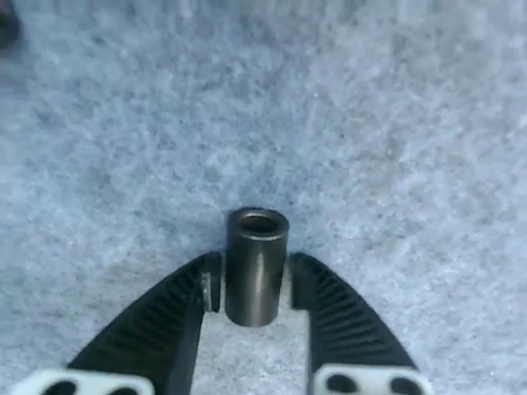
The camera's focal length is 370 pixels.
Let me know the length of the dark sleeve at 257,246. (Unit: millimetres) 38
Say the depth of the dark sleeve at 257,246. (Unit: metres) 0.105
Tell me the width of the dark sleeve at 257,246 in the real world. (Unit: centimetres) 1.8
